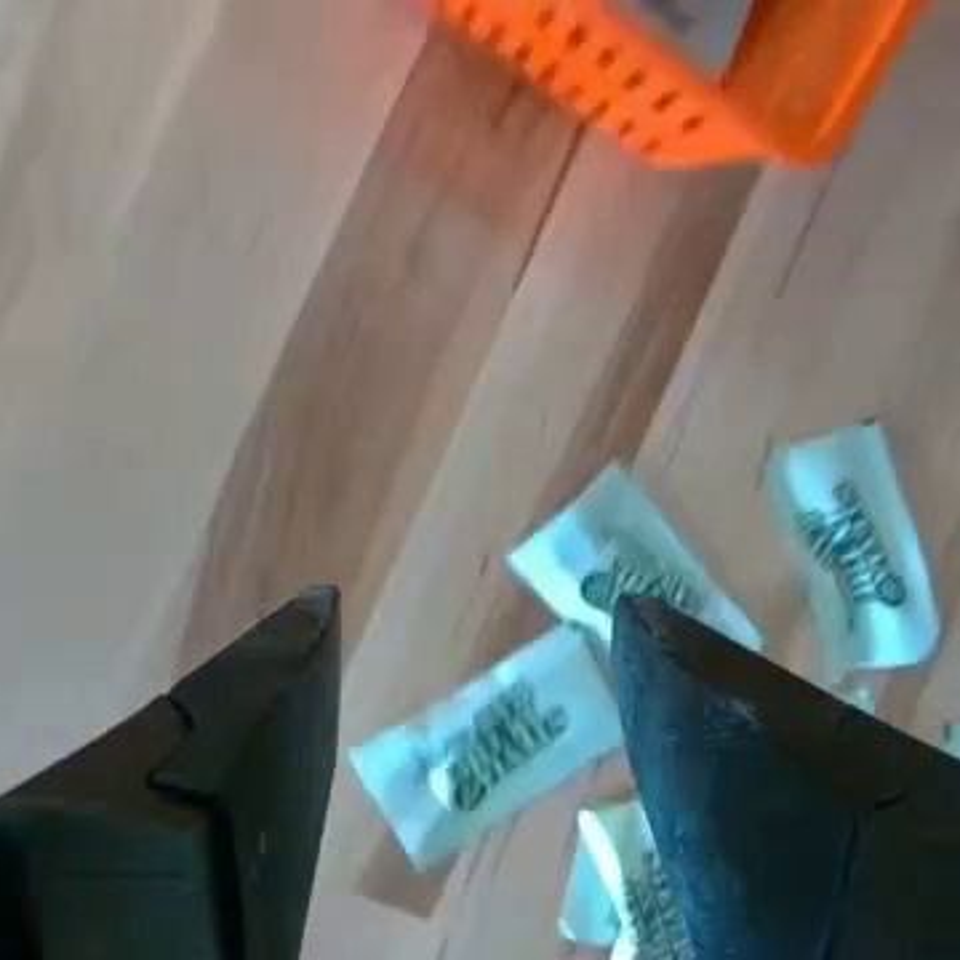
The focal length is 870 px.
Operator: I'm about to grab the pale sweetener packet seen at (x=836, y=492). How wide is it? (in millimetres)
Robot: 31 millimetres
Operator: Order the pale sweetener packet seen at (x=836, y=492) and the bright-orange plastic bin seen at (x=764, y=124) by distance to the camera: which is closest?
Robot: The bright-orange plastic bin
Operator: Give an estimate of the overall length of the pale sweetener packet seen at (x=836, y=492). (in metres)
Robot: 0.062 metres
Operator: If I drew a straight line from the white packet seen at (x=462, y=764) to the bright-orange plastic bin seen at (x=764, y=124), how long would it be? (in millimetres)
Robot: 151 millimetres
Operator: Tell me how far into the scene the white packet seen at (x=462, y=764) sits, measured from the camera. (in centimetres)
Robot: 20.7 centimetres
